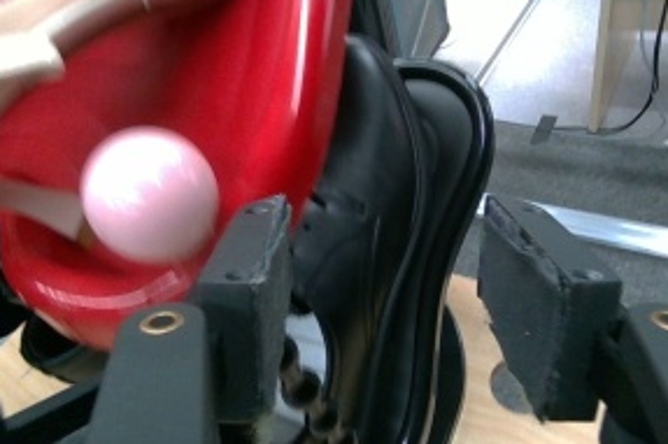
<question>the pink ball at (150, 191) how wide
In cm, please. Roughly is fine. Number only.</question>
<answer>3</answer>
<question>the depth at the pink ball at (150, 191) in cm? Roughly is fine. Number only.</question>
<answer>11</answer>
